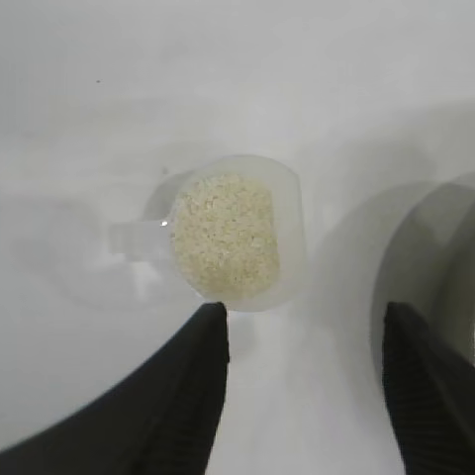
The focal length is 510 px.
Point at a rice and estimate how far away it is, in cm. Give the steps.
Position in the image: (224, 230)
Opposite edges: (216, 176), (232, 300)
Apparent size = sqrt((232 - 216)**2 + (300 - 176)**2) = 125 px
Physical size ~ 6.0 cm
Distance from the camera = focal length * physical size / apparent size = 510 * 6.0 / 125 = 24.5 cm
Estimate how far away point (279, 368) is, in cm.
29.8
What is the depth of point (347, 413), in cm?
30.9
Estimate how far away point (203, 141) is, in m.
0.30
